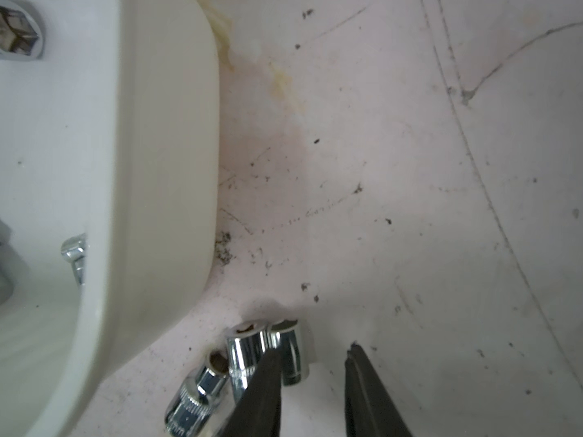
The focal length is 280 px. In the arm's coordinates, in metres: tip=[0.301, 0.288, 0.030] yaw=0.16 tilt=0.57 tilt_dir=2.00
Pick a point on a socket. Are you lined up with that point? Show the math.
Socket: pixel (288, 354)
Spot straight below the gripper: (318, 343)
Gap right in the image ≈ -0.010 m
Gap up in the image ≈ 0.000 m
Image right, in the arm's axes = (cos(yaw), sin(yaw)) = (cos(0.16), sin(0.16)) = (0.987, 0.159)
Image up, in the arm's axes = (-sin(yaw), cos(yaw)) = (-0.159, 0.987)
Move = gap right * image right + gap up * image up = -0.010 * (0.987, 0.159) + 0.000 * (-0.159, 0.987) = (-0.010, -0.002) m
Goal = tip + move = (0.301, 0.288) + (-0.010, -0.002) = (0.291, 0.286) m
Length of the move = sqrt((-0.010)^2 + (-0.002)^2) = 0.010 m
Lined up (within 0.02 m)? 0.010 < 0.02, so yes
